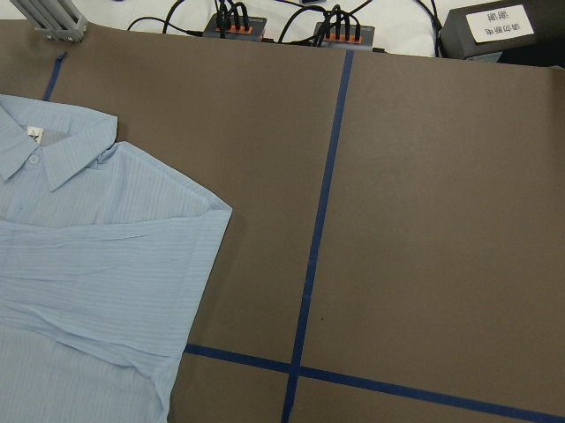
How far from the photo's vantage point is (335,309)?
0.447 m

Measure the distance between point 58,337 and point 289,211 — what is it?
30.1cm

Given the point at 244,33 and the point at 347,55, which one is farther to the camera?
the point at 244,33

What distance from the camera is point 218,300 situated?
463 mm

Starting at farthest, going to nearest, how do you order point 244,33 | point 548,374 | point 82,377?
point 244,33
point 82,377
point 548,374

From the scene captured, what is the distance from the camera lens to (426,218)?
0.465m

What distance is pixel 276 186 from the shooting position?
1.620 ft

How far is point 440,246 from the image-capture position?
45.5 centimetres

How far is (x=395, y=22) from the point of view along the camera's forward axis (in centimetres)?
65.7

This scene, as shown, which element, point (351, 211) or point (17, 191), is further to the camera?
point (17, 191)

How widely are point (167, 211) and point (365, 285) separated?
0.824 feet

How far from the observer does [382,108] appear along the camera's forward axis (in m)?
0.507

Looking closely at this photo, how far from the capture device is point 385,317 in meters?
0.440

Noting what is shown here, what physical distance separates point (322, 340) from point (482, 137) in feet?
0.992

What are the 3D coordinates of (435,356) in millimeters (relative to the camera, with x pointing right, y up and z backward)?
(158, -153, -425)

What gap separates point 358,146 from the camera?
1.629 ft

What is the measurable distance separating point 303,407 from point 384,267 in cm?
17.2

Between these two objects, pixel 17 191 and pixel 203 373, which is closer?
pixel 203 373

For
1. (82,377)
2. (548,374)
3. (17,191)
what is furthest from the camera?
(17,191)

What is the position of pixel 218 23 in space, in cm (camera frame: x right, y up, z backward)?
(-10.3, 29.5, -64.3)

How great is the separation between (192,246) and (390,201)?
0.237m

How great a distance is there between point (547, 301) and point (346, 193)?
0.241m

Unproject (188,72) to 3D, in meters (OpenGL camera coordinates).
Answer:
(-0.128, 0.185, -0.549)
